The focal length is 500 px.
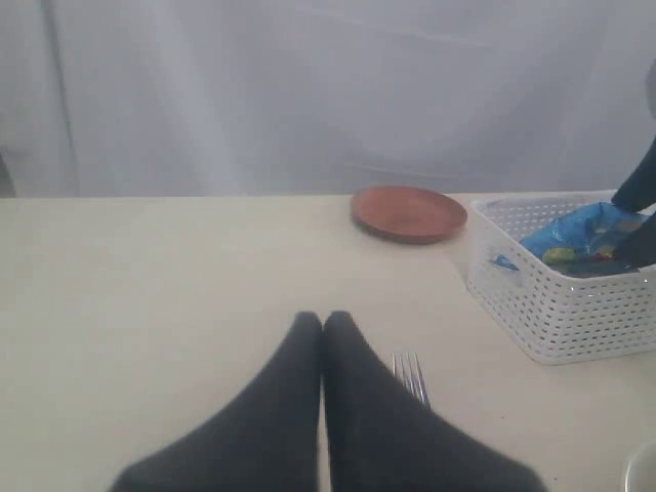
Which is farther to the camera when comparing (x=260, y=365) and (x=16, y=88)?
(x=16, y=88)

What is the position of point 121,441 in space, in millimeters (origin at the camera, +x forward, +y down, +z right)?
(343, 146, -138)

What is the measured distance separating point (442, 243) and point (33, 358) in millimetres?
443

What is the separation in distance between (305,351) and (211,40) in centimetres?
94.7

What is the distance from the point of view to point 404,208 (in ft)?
2.312

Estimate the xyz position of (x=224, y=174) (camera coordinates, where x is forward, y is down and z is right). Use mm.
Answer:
(1065, -103, -214)

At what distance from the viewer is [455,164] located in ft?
3.770

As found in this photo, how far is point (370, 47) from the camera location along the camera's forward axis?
3.312 ft

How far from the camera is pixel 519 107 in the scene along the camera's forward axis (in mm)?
1105

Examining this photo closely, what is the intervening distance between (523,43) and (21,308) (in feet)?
3.296

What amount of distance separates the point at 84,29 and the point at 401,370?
81.4 centimetres

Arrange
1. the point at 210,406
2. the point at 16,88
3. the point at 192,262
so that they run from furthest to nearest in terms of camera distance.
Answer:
the point at 16,88 > the point at 192,262 > the point at 210,406

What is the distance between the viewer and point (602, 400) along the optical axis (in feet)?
1.316

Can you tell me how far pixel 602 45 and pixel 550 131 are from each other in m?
0.195

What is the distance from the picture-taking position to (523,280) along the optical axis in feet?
1.411

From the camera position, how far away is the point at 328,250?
59.2 cm

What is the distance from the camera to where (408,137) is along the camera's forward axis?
1108 millimetres

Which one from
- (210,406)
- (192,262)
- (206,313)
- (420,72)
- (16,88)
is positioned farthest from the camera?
(420,72)

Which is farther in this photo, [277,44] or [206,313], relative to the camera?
[277,44]

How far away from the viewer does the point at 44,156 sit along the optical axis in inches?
38.11

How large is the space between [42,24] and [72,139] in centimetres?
20.6

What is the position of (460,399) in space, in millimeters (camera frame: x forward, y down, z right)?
(393, 136, 104)
